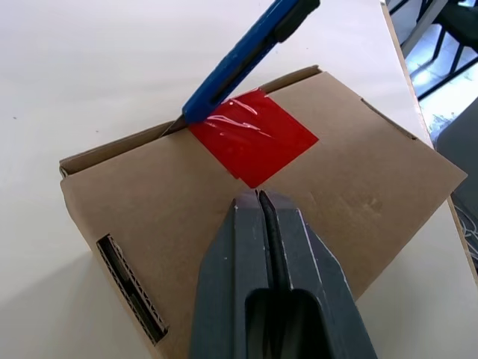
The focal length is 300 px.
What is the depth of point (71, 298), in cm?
12.7
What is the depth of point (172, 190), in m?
0.106
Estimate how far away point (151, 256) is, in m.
0.090
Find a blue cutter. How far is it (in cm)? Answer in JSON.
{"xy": [284, 16], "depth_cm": 10.5}
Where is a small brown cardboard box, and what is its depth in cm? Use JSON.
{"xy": [148, 197], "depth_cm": 10.2}
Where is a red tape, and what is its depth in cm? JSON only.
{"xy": [249, 134], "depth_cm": 13.1}
